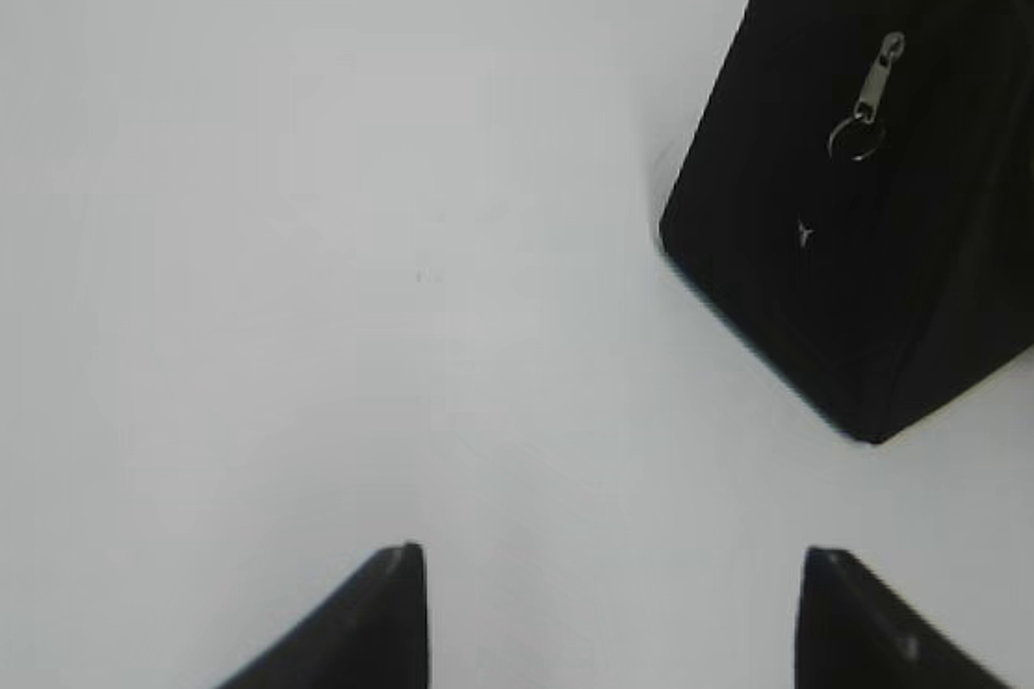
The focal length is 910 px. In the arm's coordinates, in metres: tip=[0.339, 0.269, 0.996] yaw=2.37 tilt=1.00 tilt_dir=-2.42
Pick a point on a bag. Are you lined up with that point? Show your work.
Bag: at (891, 218)
Going straight down, the gripper lands: below the picture
Gap right in the picture: about 0.118 m
Gap up in the picture: about 0.206 m
Picture right, in the arm's axes = (cos(yaw), sin(yaw)) = (cos(2.37), sin(2.37)) = (-0.717, 0.697)
Picture up, in the arm's axes = (-sin(yaw), cos(yaw)) = (-0.697, -0.717)
Move = gap right * picture right + gap up * picture up = 0.118 * (-0.717, 0.697) + 0.206 * (-0.697, -0.717) = (-0.228, -0.065) m
New position = tip + move = (0.339, 0.269) + (-0.228, -0.065) = (0.111, 0.204) m
Distance to move = sqrt((-0.228)^2 + (-0.065)^2) = 0.237 m
Lined up (within 0.02 m)? 0.237 >= 0.02, so no
